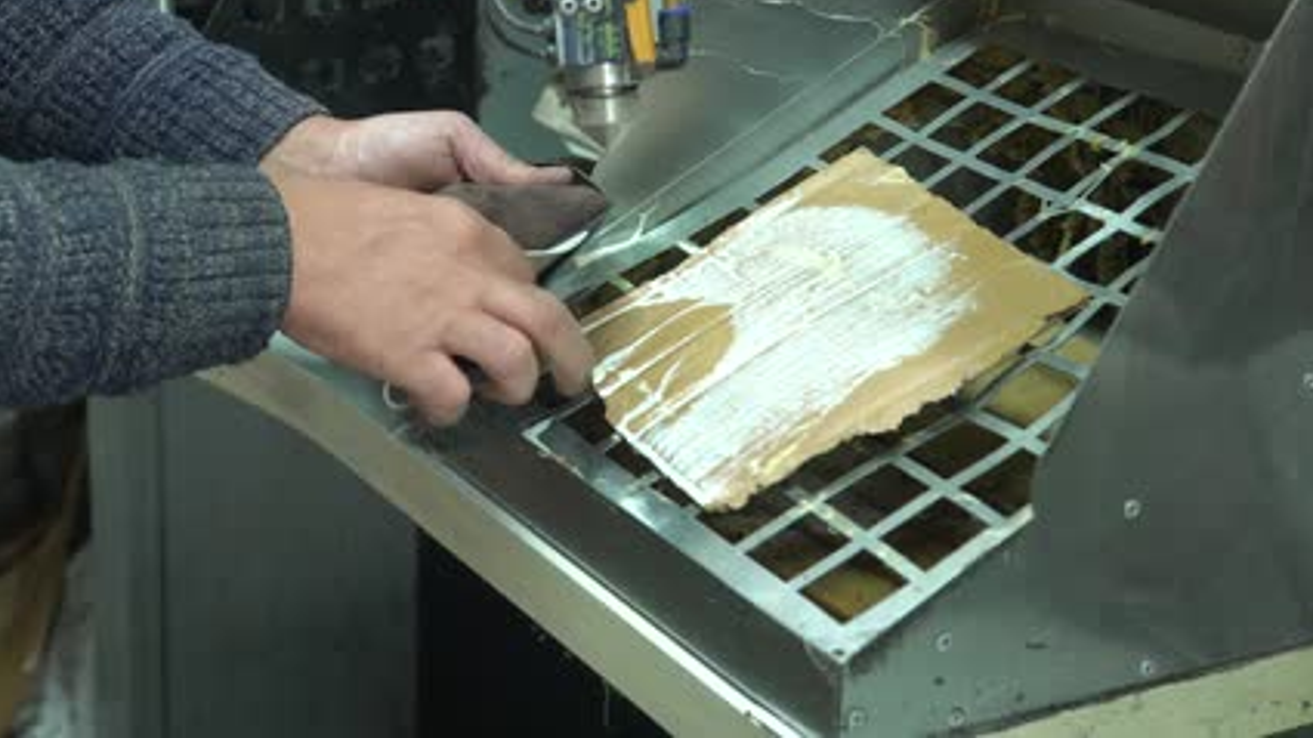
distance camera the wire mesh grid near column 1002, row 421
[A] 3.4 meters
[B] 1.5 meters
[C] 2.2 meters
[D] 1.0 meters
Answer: B
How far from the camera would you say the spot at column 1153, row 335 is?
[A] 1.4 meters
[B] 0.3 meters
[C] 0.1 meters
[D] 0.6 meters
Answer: A
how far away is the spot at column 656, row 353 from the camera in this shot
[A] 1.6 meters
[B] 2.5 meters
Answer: A
